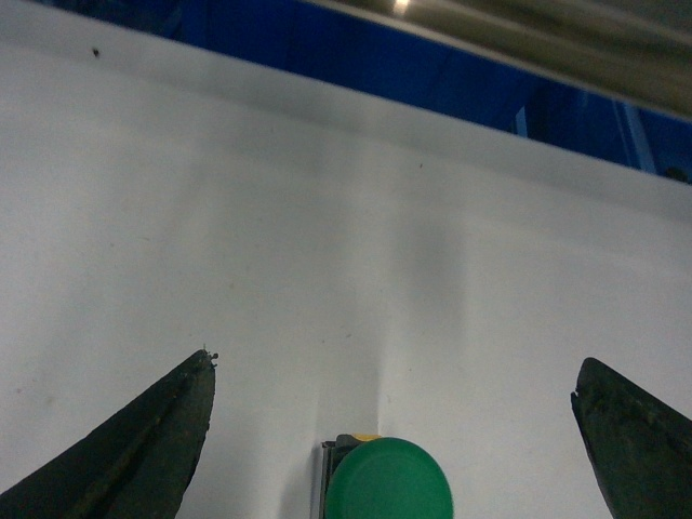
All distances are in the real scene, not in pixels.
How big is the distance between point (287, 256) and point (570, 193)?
8.01 inches

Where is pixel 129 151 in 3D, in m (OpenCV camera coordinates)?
(-0.122, -0.064, 0.234)

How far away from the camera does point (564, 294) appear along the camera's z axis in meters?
0.26

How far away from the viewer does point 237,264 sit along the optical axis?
22.2cm

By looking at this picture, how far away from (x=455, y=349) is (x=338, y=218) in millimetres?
96

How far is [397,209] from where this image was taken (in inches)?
10.19

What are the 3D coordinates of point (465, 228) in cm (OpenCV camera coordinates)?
(6.9, -2.4, 26.5)

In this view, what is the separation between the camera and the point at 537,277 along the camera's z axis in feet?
0.86

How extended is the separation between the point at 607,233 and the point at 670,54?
11.4 centimetres

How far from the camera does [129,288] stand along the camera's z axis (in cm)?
20.6

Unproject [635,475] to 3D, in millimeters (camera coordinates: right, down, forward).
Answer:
(53, 39, 81)

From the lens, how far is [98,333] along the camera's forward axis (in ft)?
0.64

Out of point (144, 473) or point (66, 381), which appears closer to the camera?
point (144, 473)

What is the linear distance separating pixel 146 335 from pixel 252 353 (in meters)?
0.05

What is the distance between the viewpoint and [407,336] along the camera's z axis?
0.23m

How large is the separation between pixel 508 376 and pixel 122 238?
21.1 cm

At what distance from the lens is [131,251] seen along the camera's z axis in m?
0.21

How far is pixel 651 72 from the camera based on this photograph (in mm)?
224

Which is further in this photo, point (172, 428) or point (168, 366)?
point (168, 366)

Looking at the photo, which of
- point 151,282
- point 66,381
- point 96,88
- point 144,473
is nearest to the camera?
point 144,473

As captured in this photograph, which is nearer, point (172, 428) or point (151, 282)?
point (172, 428)

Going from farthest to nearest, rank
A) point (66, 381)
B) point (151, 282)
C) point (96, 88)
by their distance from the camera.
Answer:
point (96, 88), point (151, 282), point (66, 381)

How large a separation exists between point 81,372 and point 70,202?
0.09 metres
